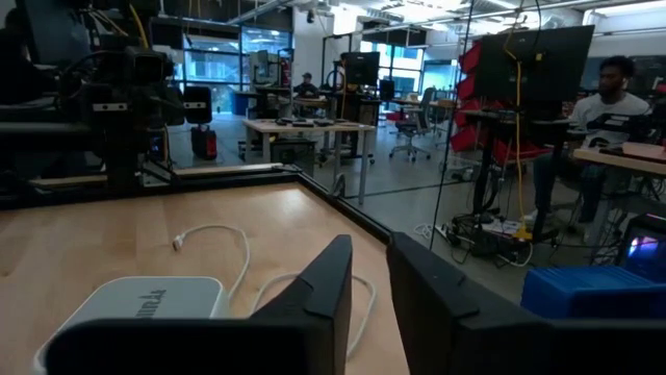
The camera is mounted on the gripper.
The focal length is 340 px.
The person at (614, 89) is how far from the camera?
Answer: 220 cm
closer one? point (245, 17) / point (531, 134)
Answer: point (531, 134)
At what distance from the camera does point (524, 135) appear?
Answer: 231 cm
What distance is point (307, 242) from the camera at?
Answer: 52 cm
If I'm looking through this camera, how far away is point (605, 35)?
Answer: 498 cm
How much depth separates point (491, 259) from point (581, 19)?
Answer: 261 cm
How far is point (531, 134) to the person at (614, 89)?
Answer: 59 cm
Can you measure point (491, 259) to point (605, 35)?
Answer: 471 cm
